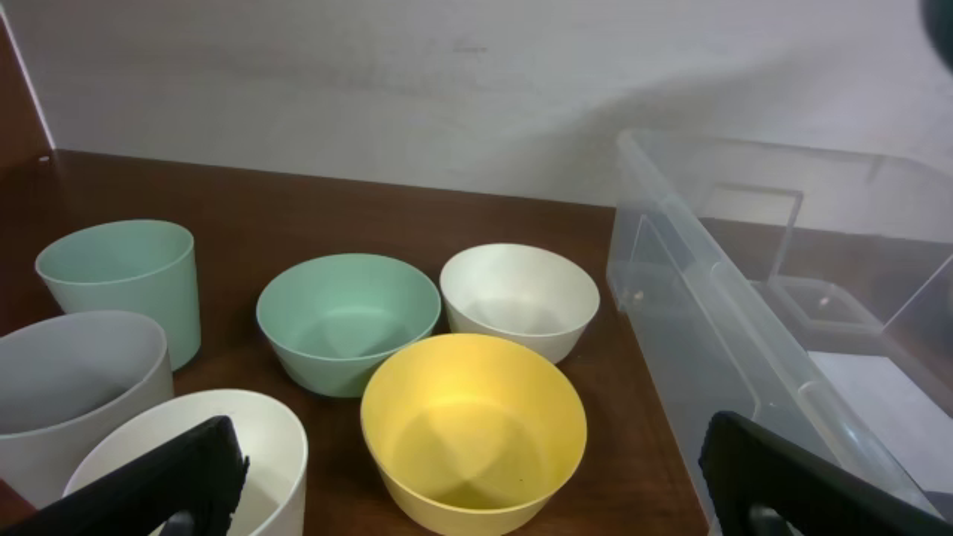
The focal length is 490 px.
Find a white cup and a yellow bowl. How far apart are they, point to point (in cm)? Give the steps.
White cup: pixel (84, 362), depth ≈ 23.9 cm
Yellow bowl: pixel (471, 407), depth ≈ 30.7 cm
Gap in the image plane ≈ 19.6 cm
Depth gap = 30.7 − 23.9 = 6.8 cm
Straight-line distance = √(gap in the image plane² + depth gap²) = √(19.6² + 6.8²) = 20.7 cm
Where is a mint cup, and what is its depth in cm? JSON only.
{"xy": [116, 267], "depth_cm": 31.2}
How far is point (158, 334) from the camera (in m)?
0.229
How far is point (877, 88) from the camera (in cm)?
54.0
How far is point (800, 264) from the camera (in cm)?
48.2
